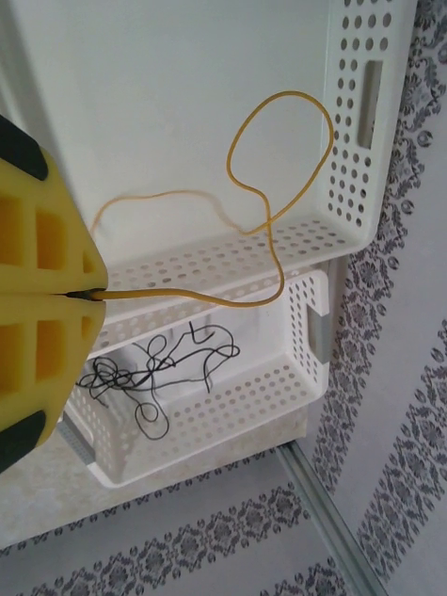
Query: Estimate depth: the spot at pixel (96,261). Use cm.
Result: 8.4 centimetres, roughly.
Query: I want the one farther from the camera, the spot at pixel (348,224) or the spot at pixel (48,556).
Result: The spot at pixel (48,556) is more distant.
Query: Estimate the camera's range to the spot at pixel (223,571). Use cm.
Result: Roughly 59.3 centimetres.
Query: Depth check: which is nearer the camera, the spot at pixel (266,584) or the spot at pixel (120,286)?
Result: Going with the spot at pixel (120,286).
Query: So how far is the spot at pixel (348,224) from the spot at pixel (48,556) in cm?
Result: 70.0 centimetres or so.
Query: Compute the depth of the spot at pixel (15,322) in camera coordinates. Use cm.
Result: 5.6 centimetres, roughly.
